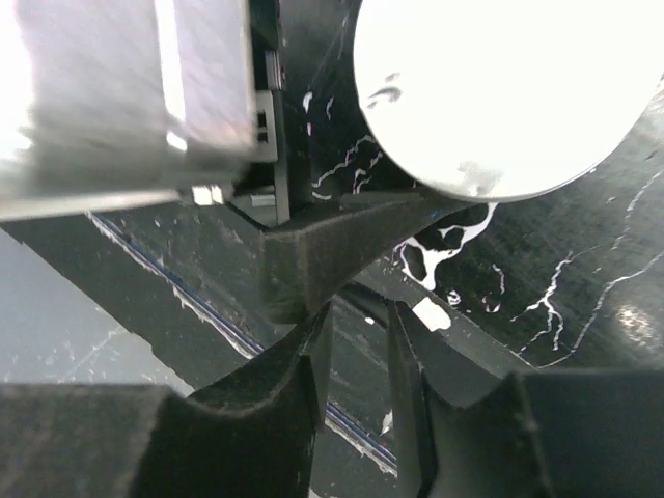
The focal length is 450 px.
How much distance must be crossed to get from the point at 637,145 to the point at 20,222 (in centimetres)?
36.9

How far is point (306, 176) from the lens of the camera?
0.561ft

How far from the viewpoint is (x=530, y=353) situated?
199mm

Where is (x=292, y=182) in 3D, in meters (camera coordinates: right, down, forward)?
(-0.013, -0.022, 0.150)

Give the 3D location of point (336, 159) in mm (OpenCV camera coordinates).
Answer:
(3, -43, 217)

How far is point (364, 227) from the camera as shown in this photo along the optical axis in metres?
0.128

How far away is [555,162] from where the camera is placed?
116 mm

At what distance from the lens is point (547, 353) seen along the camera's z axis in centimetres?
19.6

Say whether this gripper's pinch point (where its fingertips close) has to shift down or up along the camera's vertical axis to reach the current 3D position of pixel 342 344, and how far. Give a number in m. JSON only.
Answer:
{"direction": "down", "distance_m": 0.031}

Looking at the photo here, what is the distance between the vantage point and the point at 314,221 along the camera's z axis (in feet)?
0.369

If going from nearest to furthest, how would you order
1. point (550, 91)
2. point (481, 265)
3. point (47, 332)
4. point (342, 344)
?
point (550, 91)
point (481, 265)
point (342, 344)
point (47, 332)

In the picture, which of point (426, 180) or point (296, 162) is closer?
point (426, 180)

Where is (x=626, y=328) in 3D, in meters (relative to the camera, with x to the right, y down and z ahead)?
(0.124, 0.034, 0.179)

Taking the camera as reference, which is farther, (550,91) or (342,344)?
(342,344)

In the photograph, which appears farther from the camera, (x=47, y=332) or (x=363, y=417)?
(x=47, y=332)

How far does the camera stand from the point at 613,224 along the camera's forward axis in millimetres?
173

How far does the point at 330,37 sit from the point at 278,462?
0.615 ft

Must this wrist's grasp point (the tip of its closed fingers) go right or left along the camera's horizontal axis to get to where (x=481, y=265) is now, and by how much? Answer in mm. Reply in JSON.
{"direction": "right", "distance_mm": 59}

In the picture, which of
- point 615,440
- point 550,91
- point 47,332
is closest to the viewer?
point 615,440

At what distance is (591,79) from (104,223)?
0.278 metres

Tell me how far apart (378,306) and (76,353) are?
23.3cm

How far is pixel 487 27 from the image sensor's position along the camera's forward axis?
0.381ft

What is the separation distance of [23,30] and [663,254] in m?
0.204

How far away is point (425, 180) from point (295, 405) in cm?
7.9

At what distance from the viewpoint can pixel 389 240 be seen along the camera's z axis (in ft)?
0.459

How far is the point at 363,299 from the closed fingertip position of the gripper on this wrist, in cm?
8.7

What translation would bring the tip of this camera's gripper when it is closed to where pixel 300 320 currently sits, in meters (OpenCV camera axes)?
(-0.016, -0.005, -0.048)
